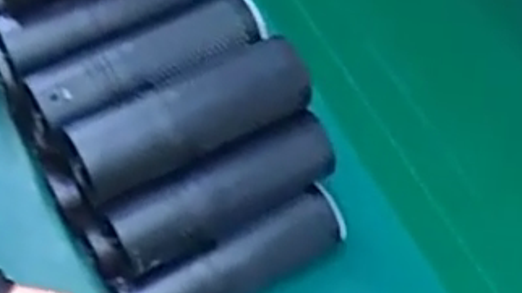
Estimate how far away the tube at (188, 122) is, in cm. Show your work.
Edge pixels: (74, 173), (303, 64)
Actual span ≈ 16.5 cm
Span in the image = sqrt((303 - 74)^2 + (173 - 64)^2) = 254 px
Focal length ≈ 950 px
Depth = focal length * actual span / span in the image = 950 * 16.5 / 254 = 61.7 cm
